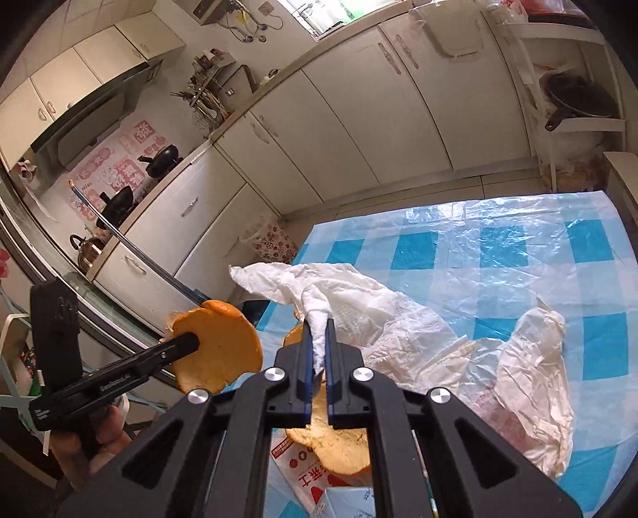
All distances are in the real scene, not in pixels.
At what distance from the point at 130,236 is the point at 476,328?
4.160ft

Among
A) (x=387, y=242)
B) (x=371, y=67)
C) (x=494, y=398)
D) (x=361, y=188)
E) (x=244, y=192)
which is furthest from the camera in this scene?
(x=244, y=192)

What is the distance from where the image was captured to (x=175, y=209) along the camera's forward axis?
1.083 m

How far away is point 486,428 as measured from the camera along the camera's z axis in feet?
0.153

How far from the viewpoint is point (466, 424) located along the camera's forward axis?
51 millimetres

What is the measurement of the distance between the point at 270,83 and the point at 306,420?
1.175 meters

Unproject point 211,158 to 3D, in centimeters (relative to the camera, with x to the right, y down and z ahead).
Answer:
(-63.4, -63.4, 123.7)

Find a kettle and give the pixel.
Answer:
(89,251)

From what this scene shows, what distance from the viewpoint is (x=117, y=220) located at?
3.119 feet

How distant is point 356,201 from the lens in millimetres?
1278

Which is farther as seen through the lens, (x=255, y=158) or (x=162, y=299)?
(x=255, y=158)

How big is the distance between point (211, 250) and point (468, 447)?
1354 mm

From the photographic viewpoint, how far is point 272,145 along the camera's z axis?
1.142 metres

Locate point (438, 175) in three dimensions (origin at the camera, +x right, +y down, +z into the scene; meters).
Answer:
(0.524, -0.402, 0.934)

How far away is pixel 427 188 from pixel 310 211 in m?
0.722

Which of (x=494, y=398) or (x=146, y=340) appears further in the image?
(x=146, y=340)

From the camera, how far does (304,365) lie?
0.083 m

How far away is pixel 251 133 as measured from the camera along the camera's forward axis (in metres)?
1.113
